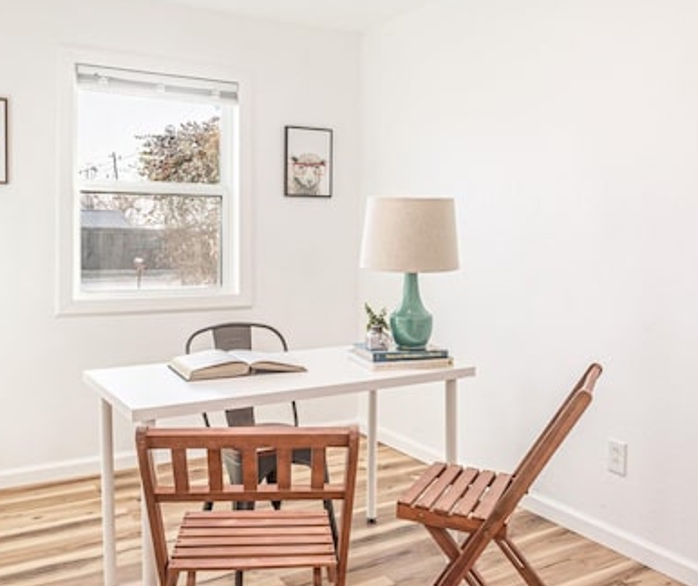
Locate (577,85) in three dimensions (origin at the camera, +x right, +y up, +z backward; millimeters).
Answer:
(922, 837, -2996)

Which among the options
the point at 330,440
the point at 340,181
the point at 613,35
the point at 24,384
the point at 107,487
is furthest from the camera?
the point at 340,181

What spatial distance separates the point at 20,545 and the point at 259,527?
145 centimetres

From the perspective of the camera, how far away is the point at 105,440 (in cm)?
238

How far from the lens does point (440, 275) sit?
3.80m

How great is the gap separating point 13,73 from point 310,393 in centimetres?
225

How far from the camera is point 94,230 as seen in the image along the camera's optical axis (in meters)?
3.70

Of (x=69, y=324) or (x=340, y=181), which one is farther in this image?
(x=340, y=181)

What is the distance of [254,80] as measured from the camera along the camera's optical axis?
4.01m

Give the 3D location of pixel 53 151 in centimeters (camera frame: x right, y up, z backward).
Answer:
(-143, 68, -348)

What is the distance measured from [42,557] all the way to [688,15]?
3.03 meters

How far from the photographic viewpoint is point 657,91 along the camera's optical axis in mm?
2679

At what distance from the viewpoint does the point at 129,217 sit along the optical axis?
3.78 m

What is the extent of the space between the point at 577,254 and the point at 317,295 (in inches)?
66.9

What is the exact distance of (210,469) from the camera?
1.71 meters

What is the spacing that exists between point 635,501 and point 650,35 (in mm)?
1725

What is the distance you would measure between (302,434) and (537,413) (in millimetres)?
1813

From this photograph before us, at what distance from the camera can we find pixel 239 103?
3.97m

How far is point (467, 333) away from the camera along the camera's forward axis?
3.62 metres

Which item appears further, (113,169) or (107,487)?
(113,169)

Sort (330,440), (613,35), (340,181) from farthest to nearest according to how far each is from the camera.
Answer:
(340,181), (613,35), (330,440)

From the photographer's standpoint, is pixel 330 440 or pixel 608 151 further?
pixel 608 151

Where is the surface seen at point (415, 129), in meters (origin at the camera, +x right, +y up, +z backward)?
(0.35, 0.88, -3.94)
